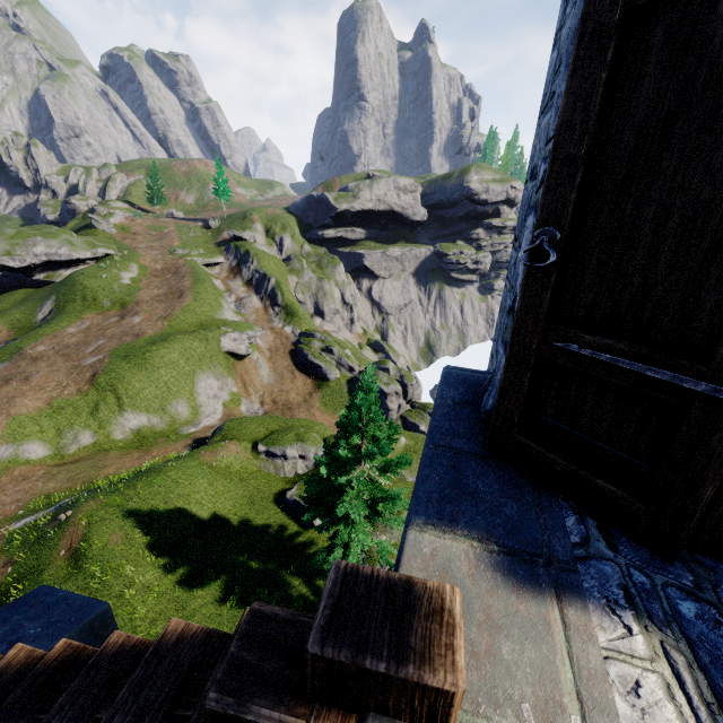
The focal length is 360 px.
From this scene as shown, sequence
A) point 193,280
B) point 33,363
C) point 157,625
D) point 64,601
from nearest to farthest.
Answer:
point 64,601, point 157,625, point 33,363, point 193,280

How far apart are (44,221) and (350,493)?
293ft

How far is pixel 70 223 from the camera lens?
62.5m

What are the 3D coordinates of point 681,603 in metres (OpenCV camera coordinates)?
(1.03, 0.78, 1.17)

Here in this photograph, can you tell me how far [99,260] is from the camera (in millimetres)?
51219

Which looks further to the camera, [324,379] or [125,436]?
[324,379]

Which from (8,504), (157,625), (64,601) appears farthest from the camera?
(8,504)

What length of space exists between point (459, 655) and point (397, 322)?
7402 centimetres

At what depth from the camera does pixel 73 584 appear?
17.2 metres

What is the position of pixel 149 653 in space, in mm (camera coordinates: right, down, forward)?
(-777, 1071, 1326)

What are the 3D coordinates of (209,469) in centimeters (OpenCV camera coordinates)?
(-1039, 738, 2472)

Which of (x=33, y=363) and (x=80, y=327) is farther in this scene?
(x=80, y=327)

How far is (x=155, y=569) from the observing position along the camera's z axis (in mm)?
17984

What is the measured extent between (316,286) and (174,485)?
45550 mm

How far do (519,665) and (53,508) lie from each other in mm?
28796

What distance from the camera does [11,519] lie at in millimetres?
21578

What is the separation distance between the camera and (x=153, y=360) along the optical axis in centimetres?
3372

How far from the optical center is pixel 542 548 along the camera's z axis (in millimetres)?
1326

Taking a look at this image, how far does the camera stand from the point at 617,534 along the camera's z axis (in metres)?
1.41

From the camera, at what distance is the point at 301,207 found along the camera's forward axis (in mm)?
73688

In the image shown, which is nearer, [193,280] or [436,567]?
[436,567]

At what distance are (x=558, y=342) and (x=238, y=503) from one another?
83.0 ft

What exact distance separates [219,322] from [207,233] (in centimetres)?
3305
